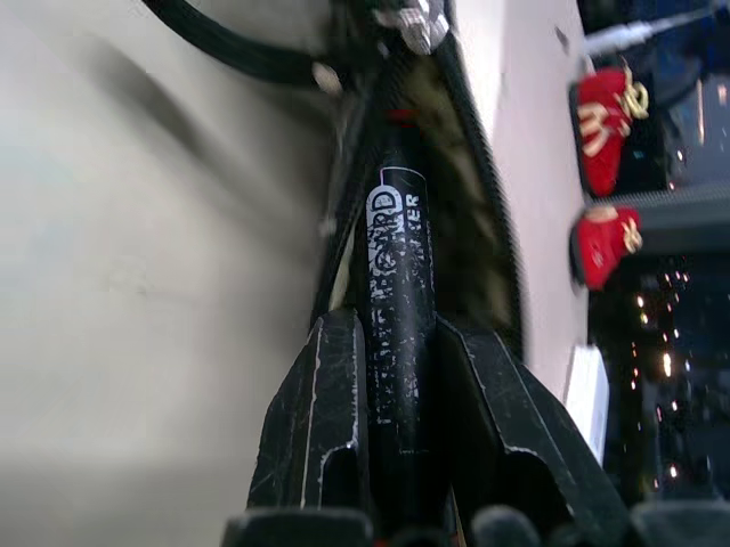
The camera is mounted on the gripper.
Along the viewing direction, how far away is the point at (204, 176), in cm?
~13.0 cm.
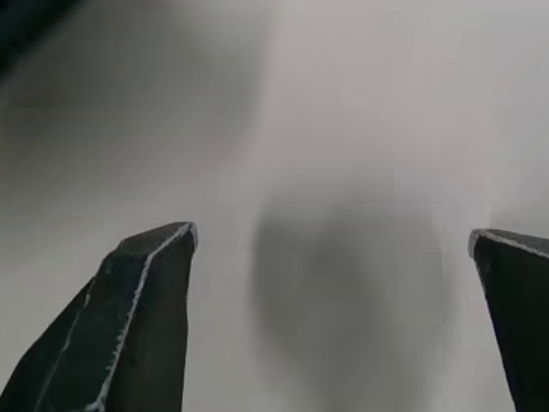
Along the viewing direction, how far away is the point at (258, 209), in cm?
~12.4 cm.
